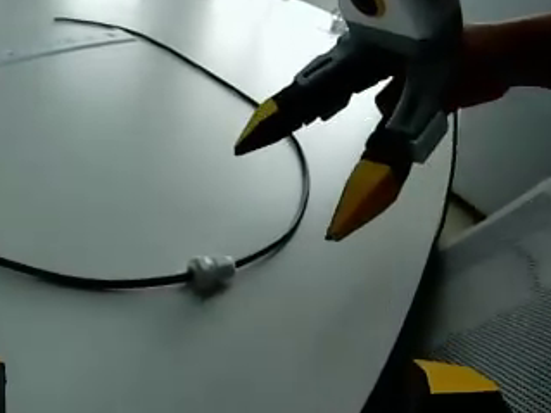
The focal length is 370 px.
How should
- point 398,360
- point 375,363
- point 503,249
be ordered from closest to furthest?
point 375,363, point 398,360, point 503,249

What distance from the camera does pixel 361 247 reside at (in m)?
0.345

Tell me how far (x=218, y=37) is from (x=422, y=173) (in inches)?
19.93

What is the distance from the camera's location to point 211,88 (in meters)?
0.495

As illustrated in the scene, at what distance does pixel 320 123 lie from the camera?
20.88 inches

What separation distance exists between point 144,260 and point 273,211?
134 millimetres

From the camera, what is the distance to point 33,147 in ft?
0.917

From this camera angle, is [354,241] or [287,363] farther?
[354,241]

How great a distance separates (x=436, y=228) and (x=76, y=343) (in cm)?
40.6

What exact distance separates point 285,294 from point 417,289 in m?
0.149

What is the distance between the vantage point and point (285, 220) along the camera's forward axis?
33.3 centimetres

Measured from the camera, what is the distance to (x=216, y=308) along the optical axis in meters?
0.237

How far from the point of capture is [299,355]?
0.233 metres

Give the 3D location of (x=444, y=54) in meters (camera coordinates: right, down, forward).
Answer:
(0.111, -0.093, 0.200)

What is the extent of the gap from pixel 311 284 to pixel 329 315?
3.0cm

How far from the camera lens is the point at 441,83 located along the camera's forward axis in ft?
0.663

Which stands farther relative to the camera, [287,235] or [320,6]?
[320,6]

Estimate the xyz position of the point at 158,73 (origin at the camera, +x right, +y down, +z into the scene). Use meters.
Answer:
(-0.164, -0.194, 0.482)

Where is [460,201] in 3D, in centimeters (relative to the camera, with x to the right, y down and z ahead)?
(134.1, -3.5, 239.3)

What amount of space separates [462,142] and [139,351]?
2519 millimetres

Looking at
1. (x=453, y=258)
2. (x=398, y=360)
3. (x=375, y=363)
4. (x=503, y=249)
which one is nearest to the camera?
(x=375, y=363)

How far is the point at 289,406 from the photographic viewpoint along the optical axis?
0.202m

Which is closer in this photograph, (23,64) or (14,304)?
(14,304)
